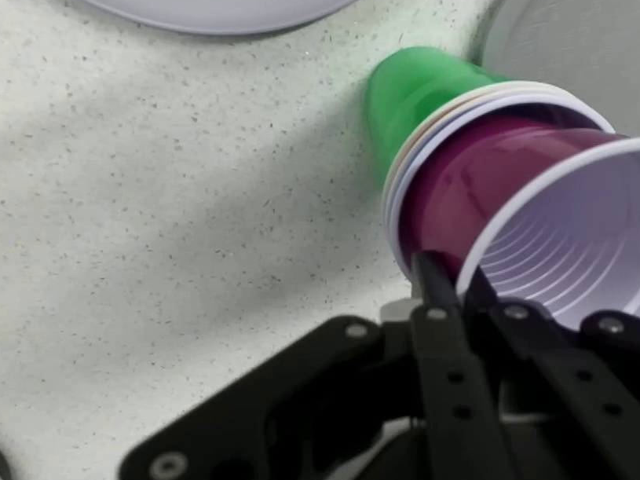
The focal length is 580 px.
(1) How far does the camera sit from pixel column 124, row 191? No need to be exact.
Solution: 34 centimeters.
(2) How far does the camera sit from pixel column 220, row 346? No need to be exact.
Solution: 41 centimeters.
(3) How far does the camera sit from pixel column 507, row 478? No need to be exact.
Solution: 7 centimeters.
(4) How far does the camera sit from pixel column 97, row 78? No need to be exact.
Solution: 30 centimeters.
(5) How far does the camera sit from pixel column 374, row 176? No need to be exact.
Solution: 35 centimeters.
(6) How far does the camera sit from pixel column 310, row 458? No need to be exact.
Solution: 11 centimeters.
